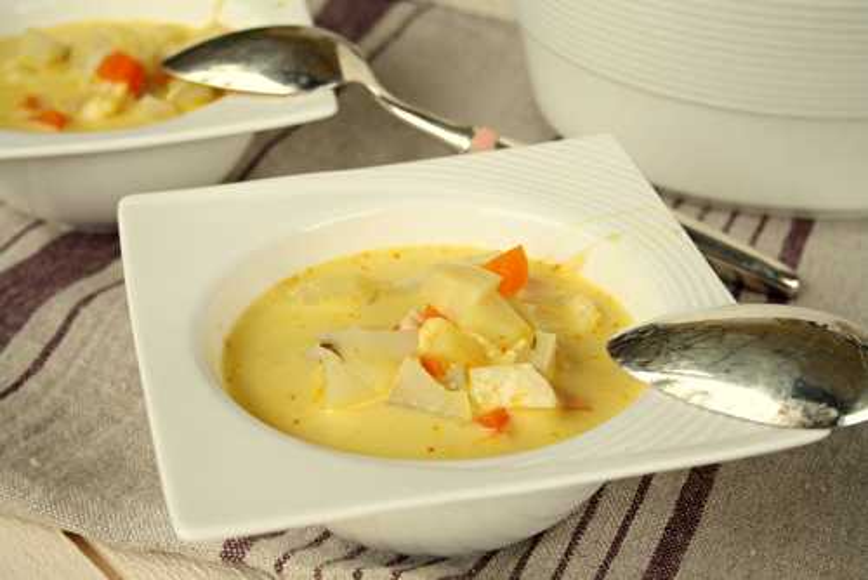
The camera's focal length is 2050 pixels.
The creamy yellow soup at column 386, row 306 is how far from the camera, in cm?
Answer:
around 67.2 cm
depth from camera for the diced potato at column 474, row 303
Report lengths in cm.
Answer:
around 63.3 cm
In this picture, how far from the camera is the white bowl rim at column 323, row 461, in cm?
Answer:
around 56.5 cm
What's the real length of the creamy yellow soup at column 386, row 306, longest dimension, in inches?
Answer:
around 5.2 in
